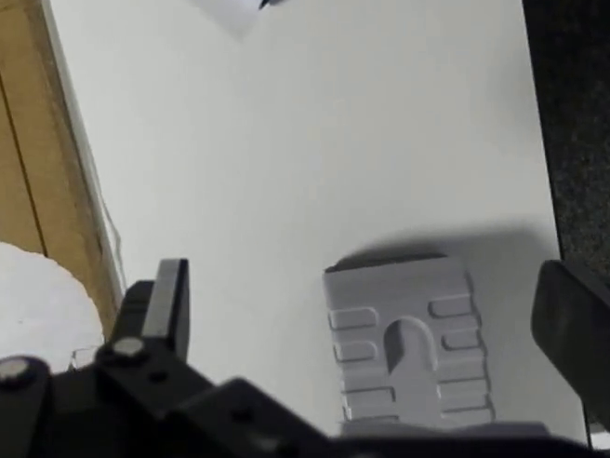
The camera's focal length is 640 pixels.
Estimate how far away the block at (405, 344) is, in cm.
22.5
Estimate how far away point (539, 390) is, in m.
0.28
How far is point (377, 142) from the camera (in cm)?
26.8
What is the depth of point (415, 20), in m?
0.26
